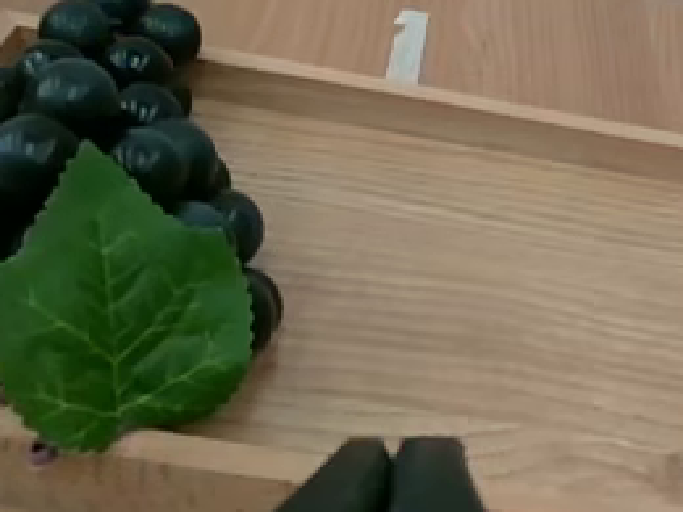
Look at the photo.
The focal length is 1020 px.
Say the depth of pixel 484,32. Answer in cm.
Seen from the camera, pixel 484,32 lies at a depth of 41.7 cm.
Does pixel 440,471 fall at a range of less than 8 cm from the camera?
no
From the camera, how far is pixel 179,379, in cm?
Measured from the camera, pixel 179,379 is 22.8 cm away.
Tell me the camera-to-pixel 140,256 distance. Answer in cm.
Pixel 140,256 is at a depth of 22.5 cm.
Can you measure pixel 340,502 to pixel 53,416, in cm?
The Euclidean distance from pixel 340,502 to pixel 53,416 measures 12.8 cm.
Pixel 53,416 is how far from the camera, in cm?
From where the picture was taken, pixel 53,416 is about 21.3 cm away.
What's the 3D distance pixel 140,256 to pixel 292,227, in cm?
The Euclidean distance from pixel 140,256 to pixel 292,227 measures 8.5 cm.
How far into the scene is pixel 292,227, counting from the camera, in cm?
The camera sees pixel 292,227 at a depth of 30.5 cm.
